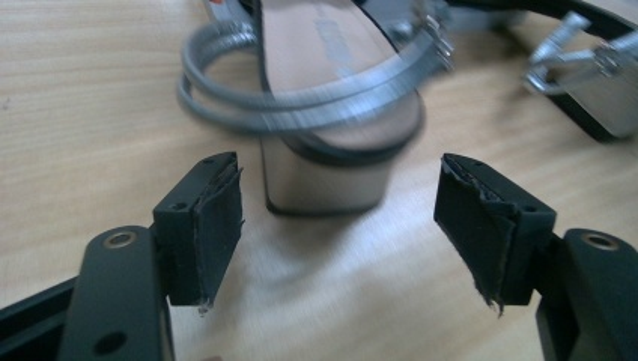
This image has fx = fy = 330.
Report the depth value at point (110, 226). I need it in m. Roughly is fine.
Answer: 0.12
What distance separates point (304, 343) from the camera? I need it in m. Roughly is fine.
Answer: 0.11
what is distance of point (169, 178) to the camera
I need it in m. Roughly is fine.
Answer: 0.13
